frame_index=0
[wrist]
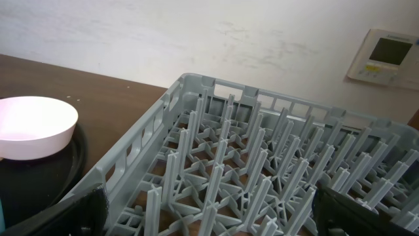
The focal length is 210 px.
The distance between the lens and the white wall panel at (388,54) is 53.0 centimeters.
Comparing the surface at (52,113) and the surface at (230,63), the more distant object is the surface at (230,63).
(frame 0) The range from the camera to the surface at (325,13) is 50.9 centimeters.
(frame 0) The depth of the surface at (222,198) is 30.3 centimeters.
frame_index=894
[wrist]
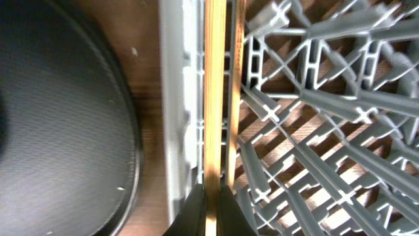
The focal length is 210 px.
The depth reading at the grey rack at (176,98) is 11.3 centimeters.
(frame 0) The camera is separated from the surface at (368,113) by 61.3 centimeters.
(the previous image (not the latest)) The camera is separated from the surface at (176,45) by 58.1 centimeters.
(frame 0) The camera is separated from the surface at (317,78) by 58.3 centimeters.
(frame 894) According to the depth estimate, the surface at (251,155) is 18.1 centimeters from the camera.
